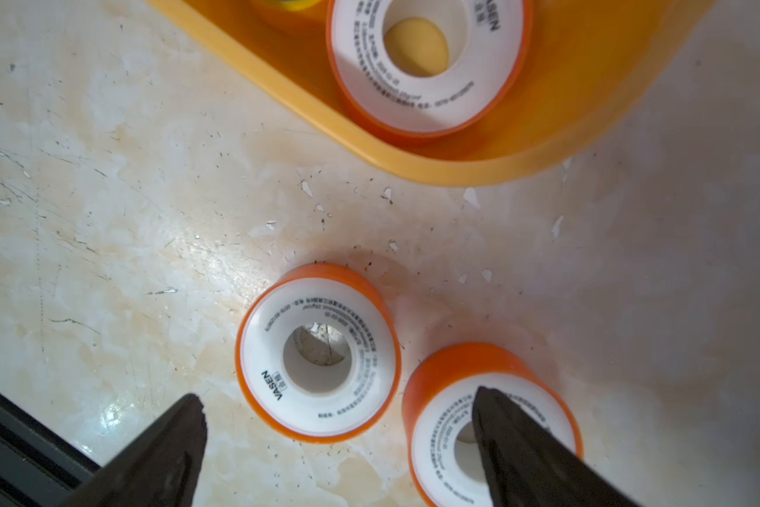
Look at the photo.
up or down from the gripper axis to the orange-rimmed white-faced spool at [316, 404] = down
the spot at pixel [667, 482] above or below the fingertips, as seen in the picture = below
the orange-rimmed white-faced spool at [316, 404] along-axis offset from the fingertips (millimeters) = 26
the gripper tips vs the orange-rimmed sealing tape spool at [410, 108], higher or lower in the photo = lower
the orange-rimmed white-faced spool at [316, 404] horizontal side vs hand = left
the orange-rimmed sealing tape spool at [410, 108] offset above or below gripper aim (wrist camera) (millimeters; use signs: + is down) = -80
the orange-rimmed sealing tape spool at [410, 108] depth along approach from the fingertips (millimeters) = 59
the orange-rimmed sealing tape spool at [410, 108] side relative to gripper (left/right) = right
